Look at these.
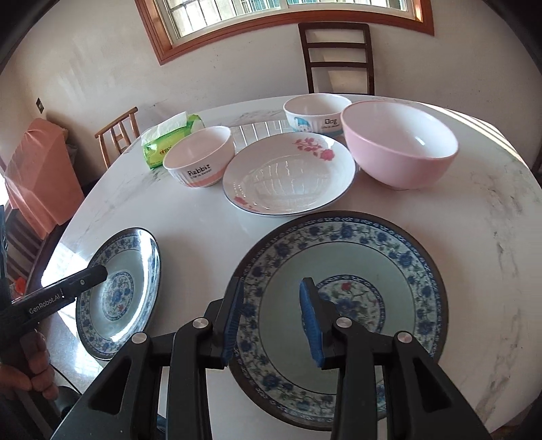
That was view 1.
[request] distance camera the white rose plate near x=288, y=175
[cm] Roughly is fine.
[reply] Depth: 29 cm.
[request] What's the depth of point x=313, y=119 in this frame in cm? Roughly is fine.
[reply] I'd say 27 cm.
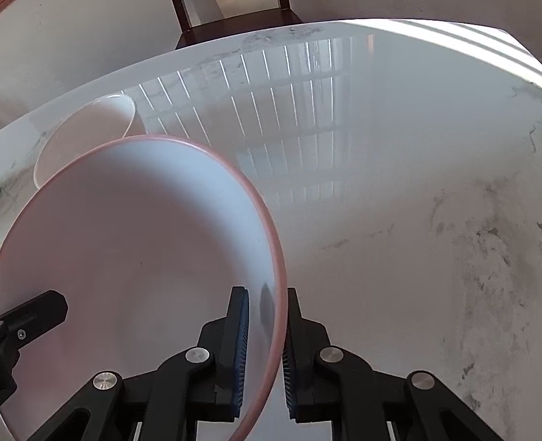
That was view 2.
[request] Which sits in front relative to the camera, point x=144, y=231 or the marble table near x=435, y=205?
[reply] Point x=144, y=231 is nearer the lens.
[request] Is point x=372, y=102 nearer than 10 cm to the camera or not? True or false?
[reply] false
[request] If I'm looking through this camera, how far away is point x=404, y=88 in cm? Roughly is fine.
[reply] Point x=404, y=88 sits about 27 cm away.
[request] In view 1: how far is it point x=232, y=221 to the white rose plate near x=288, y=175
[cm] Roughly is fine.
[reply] Best guess: 10 cm.
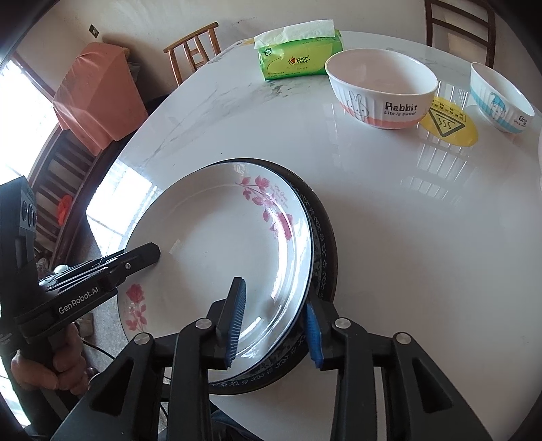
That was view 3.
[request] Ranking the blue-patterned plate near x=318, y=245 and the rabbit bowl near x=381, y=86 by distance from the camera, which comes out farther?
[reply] The rabbit bowl is farther.
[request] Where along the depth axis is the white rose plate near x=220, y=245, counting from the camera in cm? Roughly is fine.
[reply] Roughly 17 cm.
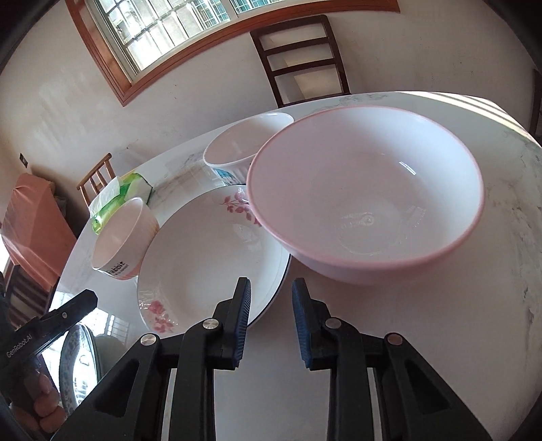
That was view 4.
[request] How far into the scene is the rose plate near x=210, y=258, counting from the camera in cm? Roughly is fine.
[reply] Maybe 21 cm.
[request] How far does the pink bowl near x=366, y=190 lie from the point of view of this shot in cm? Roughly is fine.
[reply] Estimated at 15 cm.
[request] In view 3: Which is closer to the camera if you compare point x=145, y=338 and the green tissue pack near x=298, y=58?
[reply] Pretty sure it's point x=145, y=338.
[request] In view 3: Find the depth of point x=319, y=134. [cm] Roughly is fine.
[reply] 20 cm or so.
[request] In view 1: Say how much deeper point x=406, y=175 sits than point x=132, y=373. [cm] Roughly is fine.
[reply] It's 13 cm deeper.
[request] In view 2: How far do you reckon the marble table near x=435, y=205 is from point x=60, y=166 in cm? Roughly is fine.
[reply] My estimate is 33 cm.
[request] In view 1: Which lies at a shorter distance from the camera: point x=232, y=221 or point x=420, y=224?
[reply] Point x=420, y=224.
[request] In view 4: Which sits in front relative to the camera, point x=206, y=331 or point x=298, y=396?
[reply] Point x=206, y=331, it seems.
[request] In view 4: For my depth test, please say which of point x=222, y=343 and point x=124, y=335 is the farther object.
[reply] point x=124, y=335
